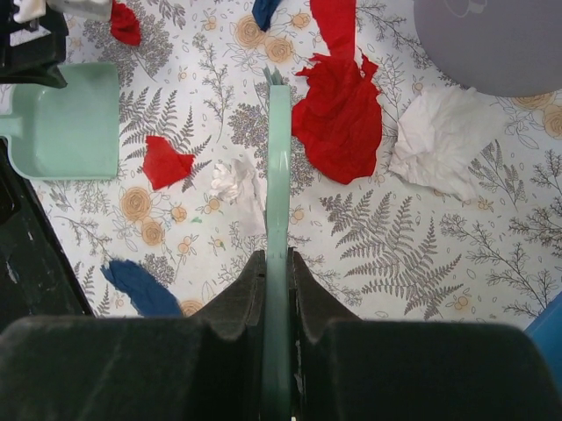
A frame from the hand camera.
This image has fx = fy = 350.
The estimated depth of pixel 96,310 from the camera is 41 cm.
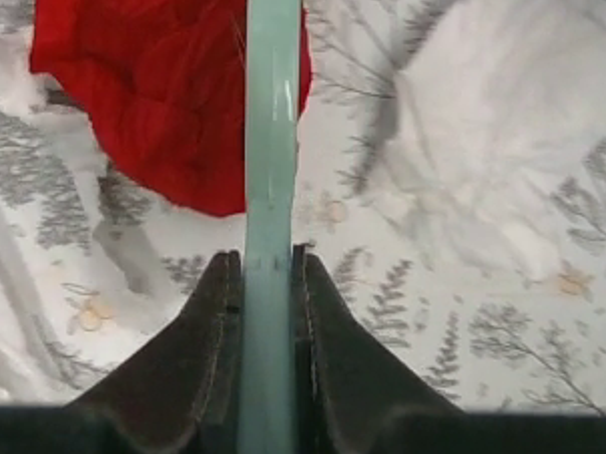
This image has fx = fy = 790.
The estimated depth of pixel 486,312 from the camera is 31 cm.
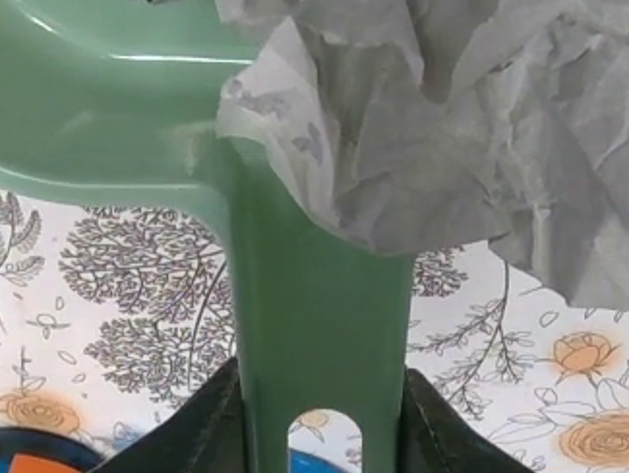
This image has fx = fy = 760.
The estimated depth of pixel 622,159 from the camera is 10 cm.
